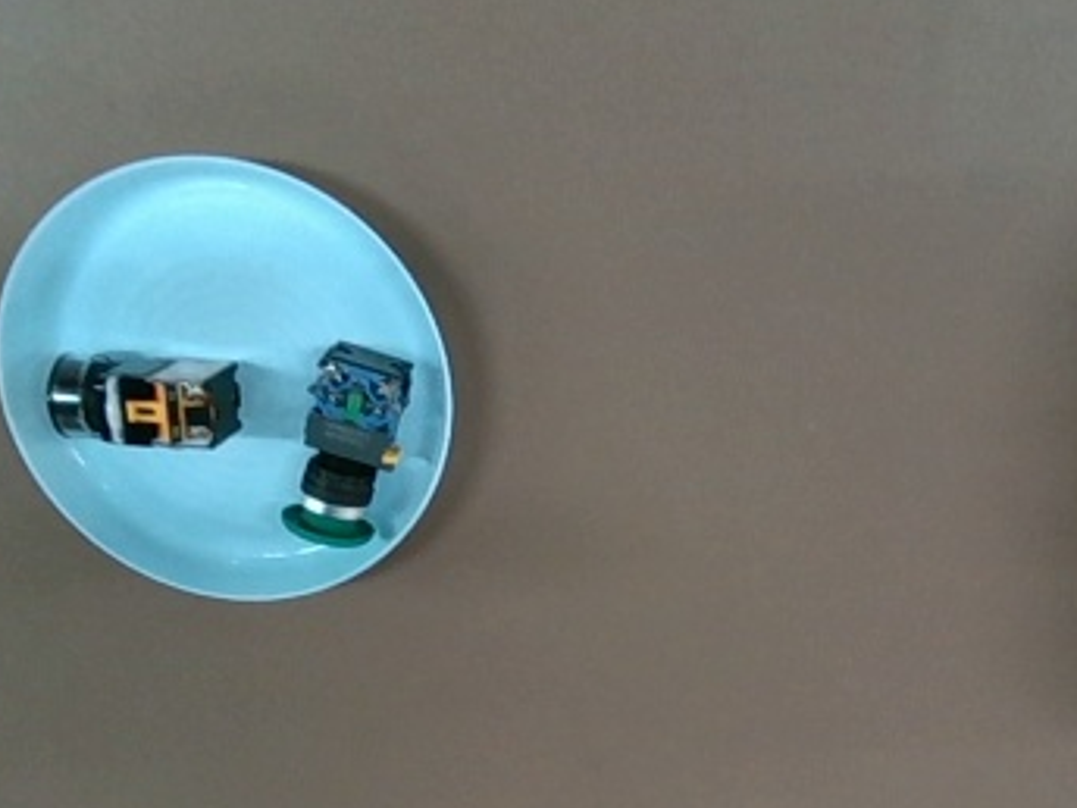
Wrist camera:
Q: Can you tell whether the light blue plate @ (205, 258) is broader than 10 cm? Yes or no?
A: Yes
